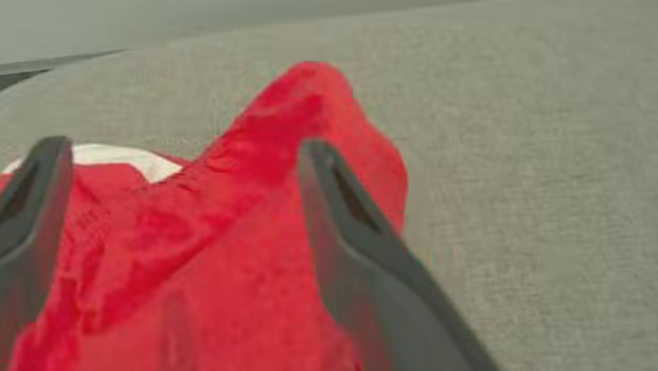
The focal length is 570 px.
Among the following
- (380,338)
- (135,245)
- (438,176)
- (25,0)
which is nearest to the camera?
(380,338)

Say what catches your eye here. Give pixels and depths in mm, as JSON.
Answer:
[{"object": "garment", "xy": [177, 355], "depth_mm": 174}]

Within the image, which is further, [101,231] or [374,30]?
[374,30]

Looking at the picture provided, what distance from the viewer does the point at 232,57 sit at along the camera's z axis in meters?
0.31

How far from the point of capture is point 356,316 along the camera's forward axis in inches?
3.36

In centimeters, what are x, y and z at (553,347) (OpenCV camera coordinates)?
(7.4, 5.4, 22.8)

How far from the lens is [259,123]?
21.8cm

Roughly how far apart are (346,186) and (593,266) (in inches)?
6.90

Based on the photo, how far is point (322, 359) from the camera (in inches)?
6.98

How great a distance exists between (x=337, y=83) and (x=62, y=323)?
133 mm

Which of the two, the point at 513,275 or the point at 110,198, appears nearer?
the point at 110,198

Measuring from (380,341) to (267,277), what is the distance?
0.347 feet

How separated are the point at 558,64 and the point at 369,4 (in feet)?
1.22

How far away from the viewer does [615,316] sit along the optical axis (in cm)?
23.4

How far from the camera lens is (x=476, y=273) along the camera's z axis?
0.790 feet

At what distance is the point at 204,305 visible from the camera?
0.18 metres

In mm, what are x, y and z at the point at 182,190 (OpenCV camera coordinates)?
(-53, 2, 208)

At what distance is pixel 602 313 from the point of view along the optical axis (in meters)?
0.23
